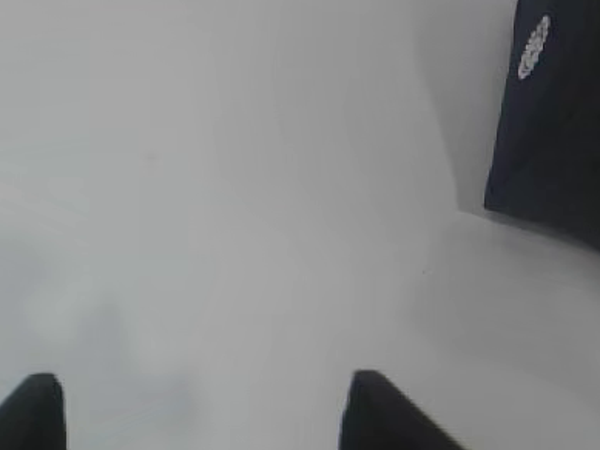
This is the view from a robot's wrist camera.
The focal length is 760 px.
<question>Distance the end effector must still advance to come level with the lunch bag seen at [597, 82]? A rough figure will do. Tell me briefly.</question>
<answer>Still 23 cm.</answer>
<question>Would you say the end effector should go up or down, in its camera view, to point directly at the lunch bag seen at [597, 82]? Answer in a sentence.</question>
<answer>It has to go up to point at the lunch bag seen at [597, 82].</answer>
<question>Looking at the gripper, is the lunch bag seen at [597, 82] off to its left or its right? Tell me briefly.</question>
<answer>The lunch bag seen at [597, 82]? right.</answer>
